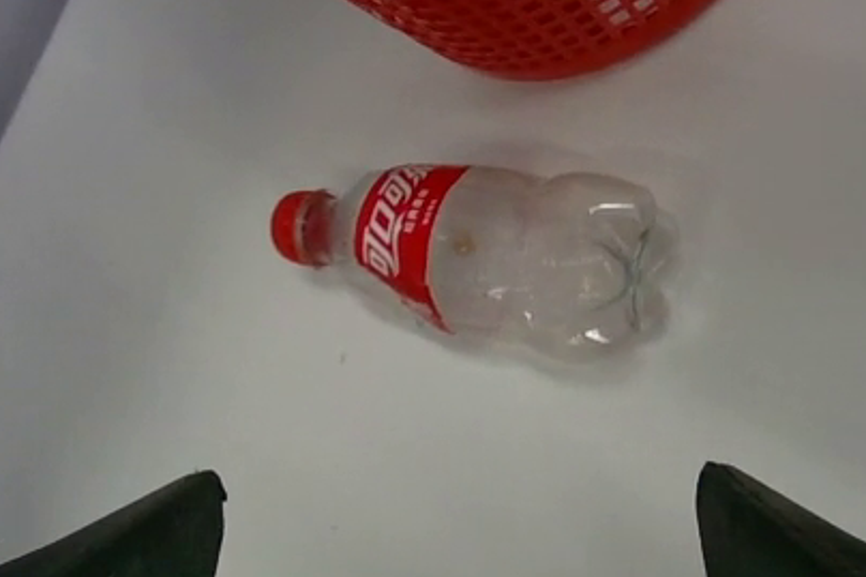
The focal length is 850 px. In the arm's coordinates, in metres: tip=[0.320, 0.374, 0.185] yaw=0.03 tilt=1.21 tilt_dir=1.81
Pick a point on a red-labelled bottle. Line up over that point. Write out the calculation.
Red-labelled bottle: pixel (485, 254)
Going straight down, the gripper lands at: (710, 546)
Offset right in the picture ≈ -0.053 m
Offset up in the picture ≈ 0.096 m
Picture right, in the arm's axes = (cos(yaw), sin(yaw)) = (cos(0.03), sin(0.03)) = (1.000, 0.030)
Picture up, in the arm's axes = (-sin(yaw), cos(yaw)) = (-0.030, 1.000)
Move = offset right × picture right + offset up × picture up = -0.053 × (1.000, 0.030) + 0.096 × (-0.030, 1.000) = (-0.056, 0.094) m
Goal = tip + move = (0.320, 0.374) + (-0.056, 0.094) = (0.264, 0.468) m
Length of the move = √((-0.056)² + 0.094²) = 0.109 m
Lined up to begin with (within 0.02 m)? 0.109 ≥ 0.02, so no
